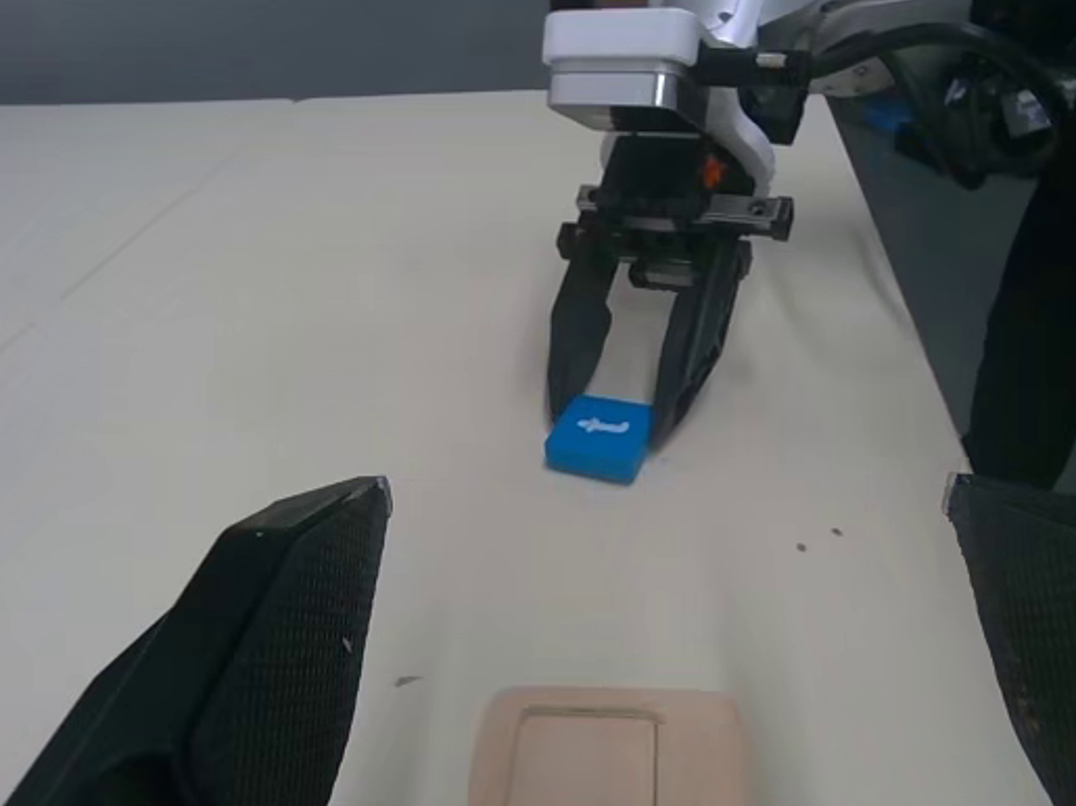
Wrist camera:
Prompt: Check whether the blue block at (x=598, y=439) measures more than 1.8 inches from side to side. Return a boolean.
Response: false

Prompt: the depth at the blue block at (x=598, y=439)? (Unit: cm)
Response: ~28.8 centimeters

